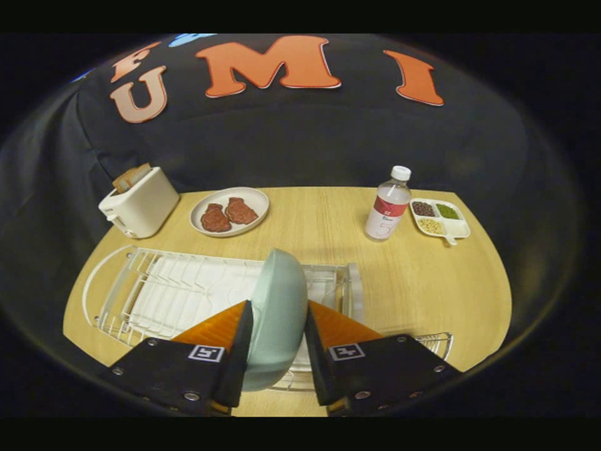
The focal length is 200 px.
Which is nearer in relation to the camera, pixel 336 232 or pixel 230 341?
pixel 230 341

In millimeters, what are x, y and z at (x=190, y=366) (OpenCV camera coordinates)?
(-41, 64, 53)

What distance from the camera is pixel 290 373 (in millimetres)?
218

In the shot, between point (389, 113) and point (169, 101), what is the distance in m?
0.55

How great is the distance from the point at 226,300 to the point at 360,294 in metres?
0.22

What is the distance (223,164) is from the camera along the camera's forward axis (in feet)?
1.68

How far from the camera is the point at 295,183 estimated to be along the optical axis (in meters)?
0.55

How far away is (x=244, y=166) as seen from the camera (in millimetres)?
519

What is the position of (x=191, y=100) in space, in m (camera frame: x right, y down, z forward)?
(-0.254, -0.366, 0.364)

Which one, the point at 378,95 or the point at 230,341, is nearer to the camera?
the point at 230,341

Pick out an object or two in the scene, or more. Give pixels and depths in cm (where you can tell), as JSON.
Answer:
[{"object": "white toaster", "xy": [139, 202], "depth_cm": 35.6}, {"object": "white wire dish rack", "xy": [164, 295]}, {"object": "capped bottle", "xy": [388, 205], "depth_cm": 32.4}, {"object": "pale green plate", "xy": [276, 313]}]

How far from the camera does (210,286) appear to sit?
325 mm

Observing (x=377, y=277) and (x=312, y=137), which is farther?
(x=312, y=137)

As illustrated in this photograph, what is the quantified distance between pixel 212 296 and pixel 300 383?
22.2 cm

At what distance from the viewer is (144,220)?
381 millimetres

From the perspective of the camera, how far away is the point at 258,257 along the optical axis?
0.38 metres

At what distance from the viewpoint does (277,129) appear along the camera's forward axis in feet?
1.44

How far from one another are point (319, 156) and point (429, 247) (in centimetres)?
35.8
